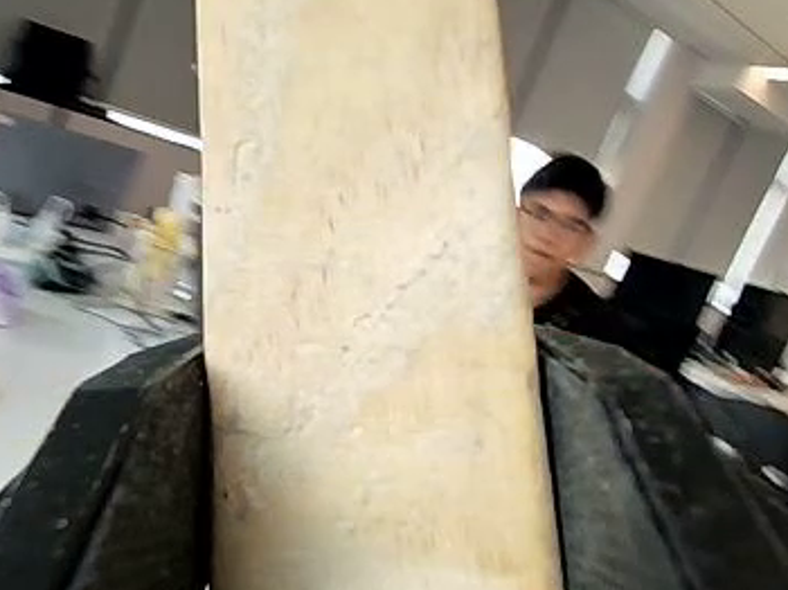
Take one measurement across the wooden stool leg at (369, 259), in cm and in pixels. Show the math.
True size ~ 3.8 cm
Edges: (203, 268), (515, 252)
Apparent size = sqrt((515 - 203)**2 + (268 - 252)**2) = 312 px
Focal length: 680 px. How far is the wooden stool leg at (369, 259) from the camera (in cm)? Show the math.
Depth = focal length * true size / apparent size = 680 * 3.8 / 312 = 8.3 cm
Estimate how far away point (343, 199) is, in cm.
8.3
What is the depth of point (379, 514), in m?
0.077
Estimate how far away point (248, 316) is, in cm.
8.2
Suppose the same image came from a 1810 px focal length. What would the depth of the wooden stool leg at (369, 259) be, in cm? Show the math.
Depth = focal length * true size / apparent size = 1810 * 3.8 / 312 = 22.0 cm
